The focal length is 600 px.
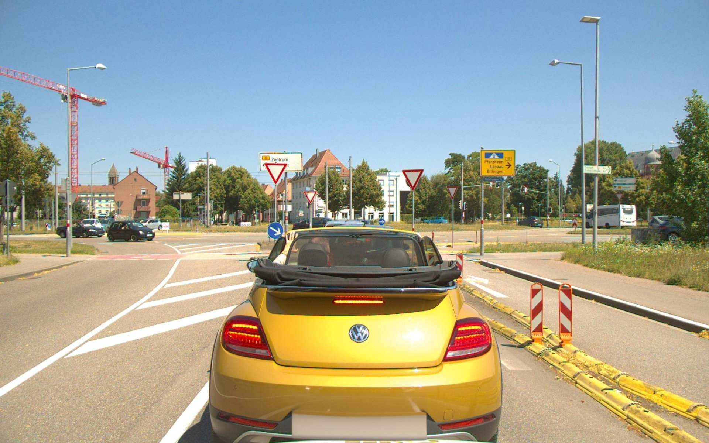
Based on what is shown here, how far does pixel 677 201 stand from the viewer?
946 inches

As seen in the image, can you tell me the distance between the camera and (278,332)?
3.34 metres

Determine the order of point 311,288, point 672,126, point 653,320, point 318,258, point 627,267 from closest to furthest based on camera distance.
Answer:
point 311,288, point 318,258, point 653,320, point 627,267, point 672,126

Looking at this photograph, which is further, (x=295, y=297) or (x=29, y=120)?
(x=29, y=120)

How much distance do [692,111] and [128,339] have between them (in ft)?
77.7

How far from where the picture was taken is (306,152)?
84.7 ft

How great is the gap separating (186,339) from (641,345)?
18.9ft

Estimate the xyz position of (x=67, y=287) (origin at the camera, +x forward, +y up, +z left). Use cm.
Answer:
(1488, -164, 730)

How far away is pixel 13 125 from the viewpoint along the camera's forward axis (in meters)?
34.8

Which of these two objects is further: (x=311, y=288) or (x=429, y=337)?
(x=311, y=288)

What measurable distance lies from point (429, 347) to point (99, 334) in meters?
6.41

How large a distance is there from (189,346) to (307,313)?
14.4 feet

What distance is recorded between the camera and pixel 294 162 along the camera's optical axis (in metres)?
25.5

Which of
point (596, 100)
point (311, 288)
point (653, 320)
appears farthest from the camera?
point (596, 100)

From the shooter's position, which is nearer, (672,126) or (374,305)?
(374,305)

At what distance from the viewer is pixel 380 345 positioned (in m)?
3.25

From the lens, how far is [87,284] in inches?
612

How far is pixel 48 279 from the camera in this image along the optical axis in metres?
17.5

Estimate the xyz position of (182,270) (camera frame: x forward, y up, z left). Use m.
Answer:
(18.65, -1.58, 5.55)

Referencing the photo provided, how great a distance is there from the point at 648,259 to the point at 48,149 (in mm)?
32679

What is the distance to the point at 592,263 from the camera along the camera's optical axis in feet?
58.5

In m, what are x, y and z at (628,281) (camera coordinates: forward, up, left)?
(13.72, -1.40, -6.17)

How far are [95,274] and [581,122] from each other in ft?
84.7
